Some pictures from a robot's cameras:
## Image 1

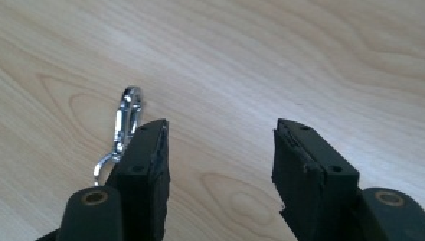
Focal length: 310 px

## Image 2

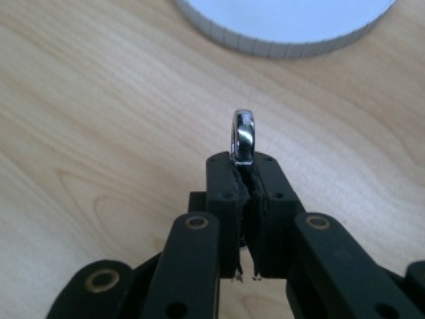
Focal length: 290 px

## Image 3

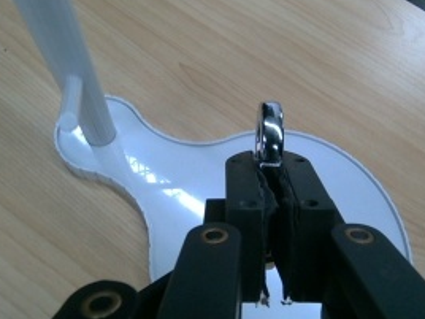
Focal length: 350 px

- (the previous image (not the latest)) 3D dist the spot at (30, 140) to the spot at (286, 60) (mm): 167
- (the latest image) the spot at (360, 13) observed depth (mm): 321
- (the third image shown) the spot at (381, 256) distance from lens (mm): 62
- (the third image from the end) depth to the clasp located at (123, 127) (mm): 188
